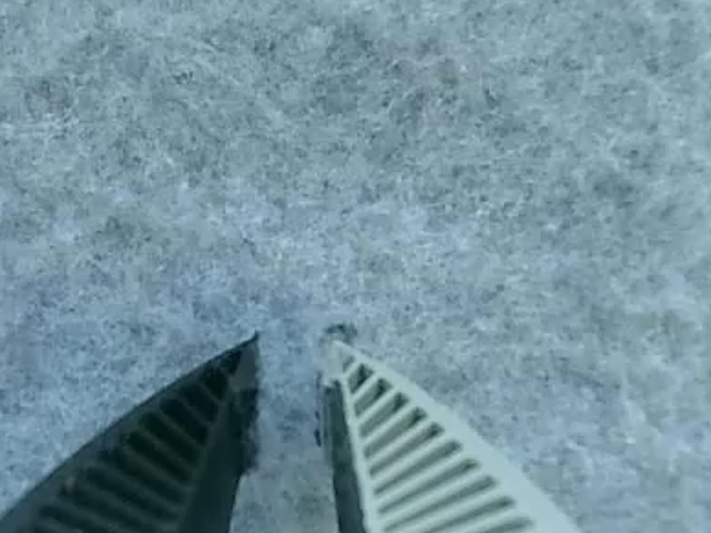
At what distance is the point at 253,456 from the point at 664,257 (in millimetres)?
72

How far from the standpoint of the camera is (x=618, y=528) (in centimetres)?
13.2

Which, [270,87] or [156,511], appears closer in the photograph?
[156,511]

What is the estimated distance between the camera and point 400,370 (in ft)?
0.436

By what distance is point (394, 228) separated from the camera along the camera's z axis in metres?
0.134

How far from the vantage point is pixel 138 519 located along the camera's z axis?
0.306ft

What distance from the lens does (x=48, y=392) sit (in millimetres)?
135

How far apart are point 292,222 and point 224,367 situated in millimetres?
26

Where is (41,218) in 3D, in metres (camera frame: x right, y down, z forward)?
(-0.053, -0.008, 0.136)

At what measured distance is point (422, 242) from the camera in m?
0.134

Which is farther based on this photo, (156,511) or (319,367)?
(319,367)

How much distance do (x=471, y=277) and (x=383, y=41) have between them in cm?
4.1

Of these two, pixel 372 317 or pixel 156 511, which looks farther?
pixel 372 317

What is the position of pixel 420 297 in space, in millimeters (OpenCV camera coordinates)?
(10, 5, 134)

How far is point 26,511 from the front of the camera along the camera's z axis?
0.090m

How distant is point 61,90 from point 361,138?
0.052 metres

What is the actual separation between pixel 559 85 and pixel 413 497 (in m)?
0.071

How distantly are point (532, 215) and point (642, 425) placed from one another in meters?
0.036

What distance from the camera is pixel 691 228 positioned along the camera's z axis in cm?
13.3

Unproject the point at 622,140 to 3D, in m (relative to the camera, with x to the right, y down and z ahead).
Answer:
(0.041, -0.020, 0.133)

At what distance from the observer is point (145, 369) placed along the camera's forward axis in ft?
0.442
